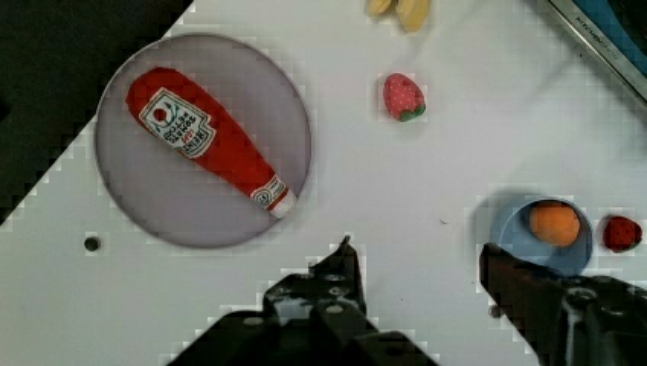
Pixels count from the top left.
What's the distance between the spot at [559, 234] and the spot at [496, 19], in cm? 26.0
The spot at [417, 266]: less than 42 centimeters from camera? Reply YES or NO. NO
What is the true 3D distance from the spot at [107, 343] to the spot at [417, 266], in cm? 37.1
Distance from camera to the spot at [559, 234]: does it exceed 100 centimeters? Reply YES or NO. NO
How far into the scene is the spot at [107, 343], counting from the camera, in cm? 54.6
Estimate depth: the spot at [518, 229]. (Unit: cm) 56.0
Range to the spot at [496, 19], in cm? 56.0
